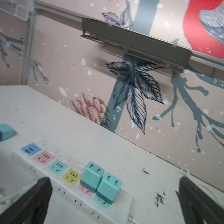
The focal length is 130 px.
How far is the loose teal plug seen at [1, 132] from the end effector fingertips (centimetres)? 39.2 cm
